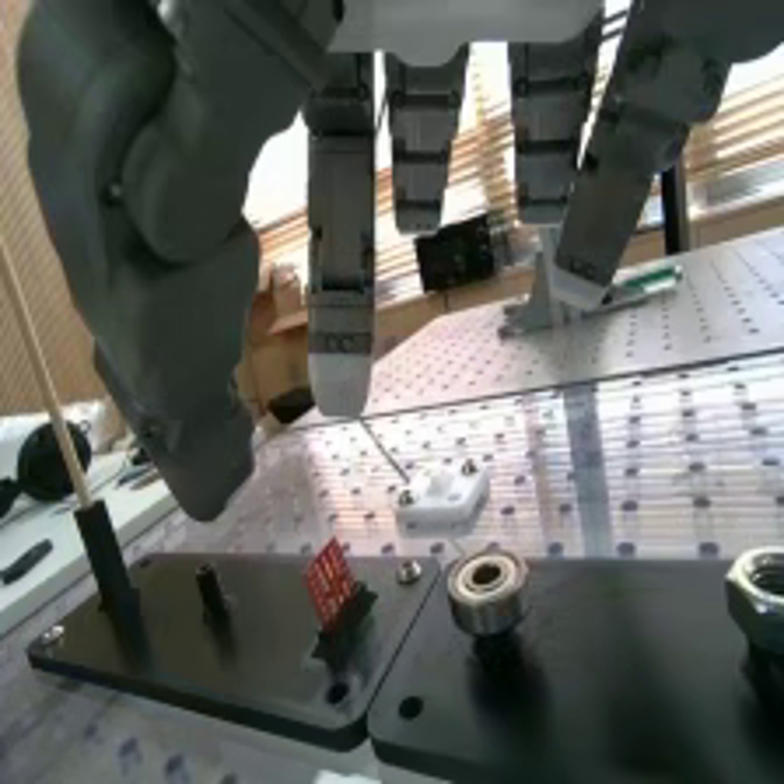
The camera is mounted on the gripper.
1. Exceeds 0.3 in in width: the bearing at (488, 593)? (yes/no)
Yes.
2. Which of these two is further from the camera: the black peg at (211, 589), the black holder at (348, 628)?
black peg
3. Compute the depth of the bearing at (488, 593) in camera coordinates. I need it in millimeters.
136
